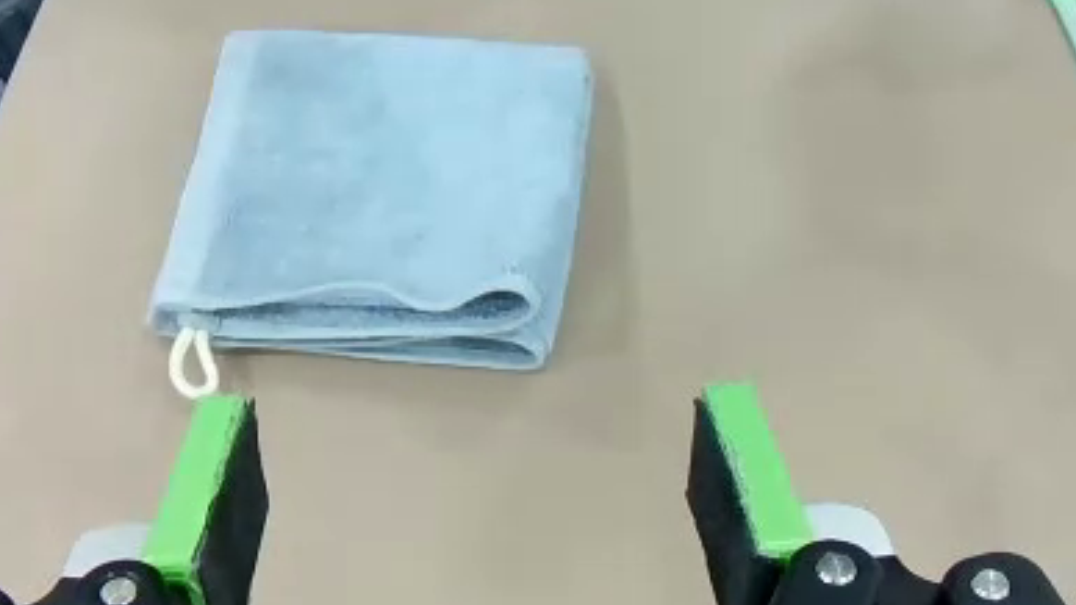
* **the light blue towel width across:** 0.178 metres
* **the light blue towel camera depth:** 0.452 metres
